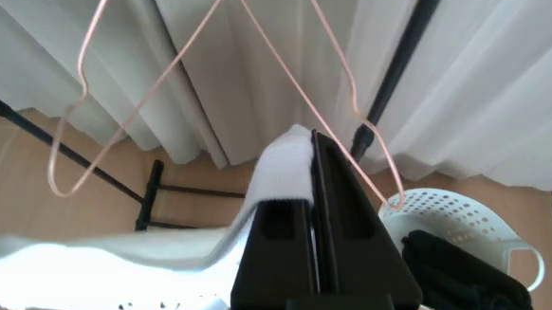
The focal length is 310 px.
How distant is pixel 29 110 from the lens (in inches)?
61.06

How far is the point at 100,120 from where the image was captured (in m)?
1.260

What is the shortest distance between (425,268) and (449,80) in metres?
0.610

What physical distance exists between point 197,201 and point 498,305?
1092 millimetres

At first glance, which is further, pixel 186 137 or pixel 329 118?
pixel 186 137

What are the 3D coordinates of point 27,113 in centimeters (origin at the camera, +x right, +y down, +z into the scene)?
(-123.3, -20.8, 154.9)

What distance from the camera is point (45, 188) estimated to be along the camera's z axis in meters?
1.384

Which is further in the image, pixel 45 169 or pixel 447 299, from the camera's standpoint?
pixel 45 169

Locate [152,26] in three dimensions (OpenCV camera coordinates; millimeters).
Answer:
(-264, -276, 664)

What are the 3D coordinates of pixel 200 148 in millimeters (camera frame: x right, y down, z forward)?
(-331, -29, 1371)

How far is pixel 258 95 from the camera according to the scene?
892mm

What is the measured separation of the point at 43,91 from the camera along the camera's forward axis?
41.25 inches

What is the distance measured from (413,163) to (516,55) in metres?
0.632

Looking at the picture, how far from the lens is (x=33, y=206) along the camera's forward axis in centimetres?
134.6

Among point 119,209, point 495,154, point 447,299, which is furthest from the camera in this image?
point 119,209

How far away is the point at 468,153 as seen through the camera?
3.634 ft

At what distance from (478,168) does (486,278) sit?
1.713 ft

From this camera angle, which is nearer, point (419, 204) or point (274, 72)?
point (274, 72)

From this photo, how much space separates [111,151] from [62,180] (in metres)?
0.241

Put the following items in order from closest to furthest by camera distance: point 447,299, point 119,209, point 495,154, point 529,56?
point 529,56 → point 447,299 → point 495,154 → point 119,209

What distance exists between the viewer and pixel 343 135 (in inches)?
40.77

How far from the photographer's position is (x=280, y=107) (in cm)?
93.2

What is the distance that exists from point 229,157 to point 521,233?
49.14 inches
